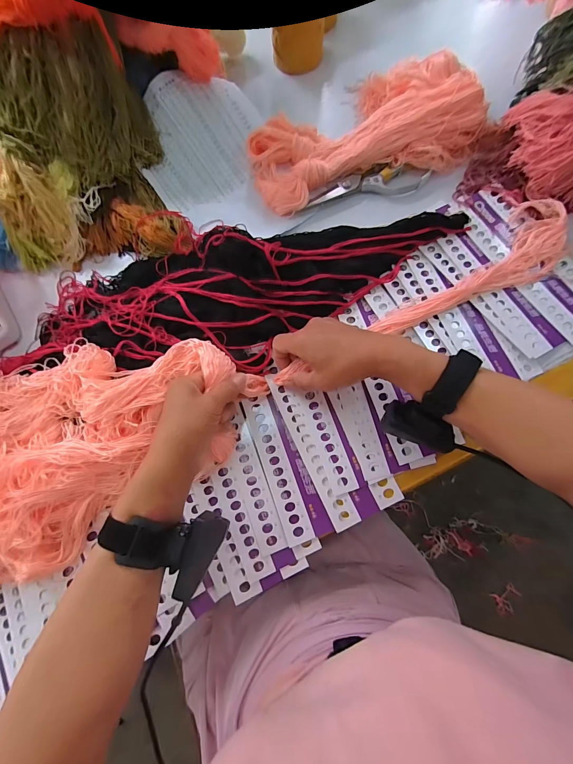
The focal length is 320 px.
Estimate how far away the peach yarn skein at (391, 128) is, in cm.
45.5
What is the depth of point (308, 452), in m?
0.368
